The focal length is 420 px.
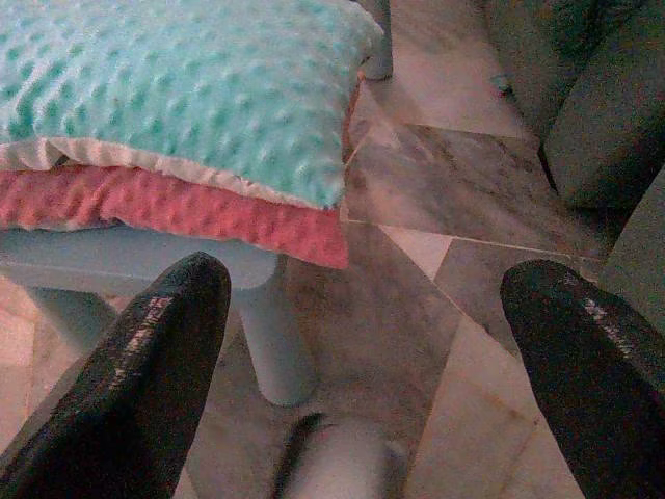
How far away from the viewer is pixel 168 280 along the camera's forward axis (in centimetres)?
7.9

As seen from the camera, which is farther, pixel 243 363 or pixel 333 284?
pixel 333 284

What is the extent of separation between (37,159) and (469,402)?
58.4 centimetres

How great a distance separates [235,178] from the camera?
0.280 metres

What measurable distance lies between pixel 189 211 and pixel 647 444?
33.0 cm

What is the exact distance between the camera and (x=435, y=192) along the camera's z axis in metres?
0.855

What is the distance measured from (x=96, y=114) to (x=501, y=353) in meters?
0.612

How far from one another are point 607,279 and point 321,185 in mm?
585

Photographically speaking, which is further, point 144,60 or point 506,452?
point 506,452

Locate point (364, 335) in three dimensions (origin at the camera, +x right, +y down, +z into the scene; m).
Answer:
(0.050, 0.143, 0.672)

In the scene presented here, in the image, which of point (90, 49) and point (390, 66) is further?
point (390, 66)

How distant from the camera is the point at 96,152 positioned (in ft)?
0.965

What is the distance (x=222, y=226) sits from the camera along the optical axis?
34.4 cm

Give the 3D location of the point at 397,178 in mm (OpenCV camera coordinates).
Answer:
(135, -137, 880)

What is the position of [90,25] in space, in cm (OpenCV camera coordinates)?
(-16.6, -15.1, 29.3)

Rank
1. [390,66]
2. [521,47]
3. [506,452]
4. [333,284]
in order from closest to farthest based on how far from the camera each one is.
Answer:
[506,452] → [333,284] → [521,47] → [390,66]

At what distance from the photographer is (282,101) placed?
27.0cm

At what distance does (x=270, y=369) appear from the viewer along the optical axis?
533 mm

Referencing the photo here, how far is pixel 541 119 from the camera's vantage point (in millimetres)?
833

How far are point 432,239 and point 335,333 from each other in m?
0.261

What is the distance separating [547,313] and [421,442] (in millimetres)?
561

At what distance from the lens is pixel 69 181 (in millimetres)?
344

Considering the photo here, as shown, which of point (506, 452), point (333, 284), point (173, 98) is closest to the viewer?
point (173, 98)
